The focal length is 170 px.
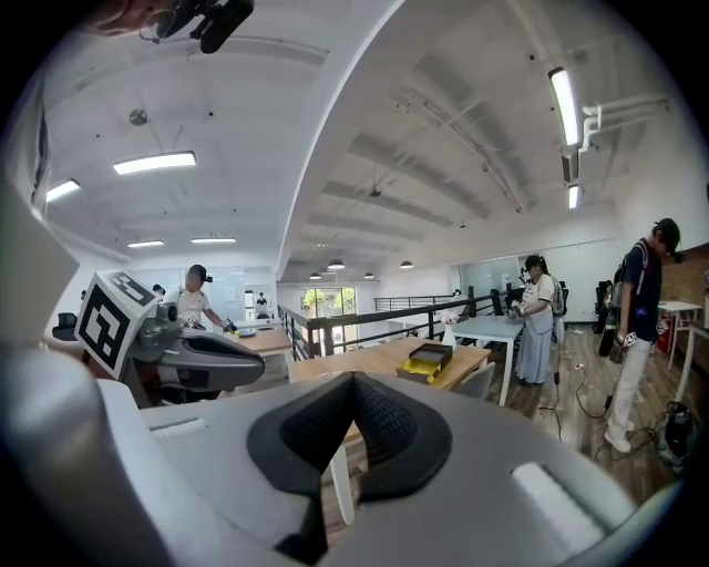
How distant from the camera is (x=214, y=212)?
3.640 m

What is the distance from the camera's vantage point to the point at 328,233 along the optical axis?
599.8cm

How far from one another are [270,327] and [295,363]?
7.089ft

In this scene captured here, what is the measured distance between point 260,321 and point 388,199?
14.598ft

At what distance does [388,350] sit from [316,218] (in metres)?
4.746

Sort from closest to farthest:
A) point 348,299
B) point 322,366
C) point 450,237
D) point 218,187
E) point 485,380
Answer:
point 485,380 < point 322,366 < point 218,187 < point 450,237 < point 348,299

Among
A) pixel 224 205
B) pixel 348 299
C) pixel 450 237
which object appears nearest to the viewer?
pixel 224 205

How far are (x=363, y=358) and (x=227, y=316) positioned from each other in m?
5.361

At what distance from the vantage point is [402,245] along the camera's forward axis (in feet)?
25.493

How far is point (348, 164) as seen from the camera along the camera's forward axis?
2901mm

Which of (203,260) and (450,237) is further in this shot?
(450,237)

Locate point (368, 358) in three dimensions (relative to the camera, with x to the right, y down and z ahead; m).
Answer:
(0.099, 0.515, 1.147)

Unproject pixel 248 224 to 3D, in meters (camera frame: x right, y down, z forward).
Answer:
(-3.427, -2.029, 4.712)

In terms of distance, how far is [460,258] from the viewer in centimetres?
569.1

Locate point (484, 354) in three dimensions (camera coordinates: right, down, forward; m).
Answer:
(0.877, 0.460, 0.916)

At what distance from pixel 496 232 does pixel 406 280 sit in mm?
4400

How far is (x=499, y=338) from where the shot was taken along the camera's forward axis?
1.265 metres

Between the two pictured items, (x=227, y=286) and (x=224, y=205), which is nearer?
(x=224, y=205)

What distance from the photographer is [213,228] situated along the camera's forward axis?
4.446 m

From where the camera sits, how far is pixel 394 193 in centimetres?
403.7

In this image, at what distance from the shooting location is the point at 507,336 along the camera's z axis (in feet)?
4.008

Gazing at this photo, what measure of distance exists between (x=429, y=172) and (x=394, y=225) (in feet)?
10.043

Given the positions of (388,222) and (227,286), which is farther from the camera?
(388,222)
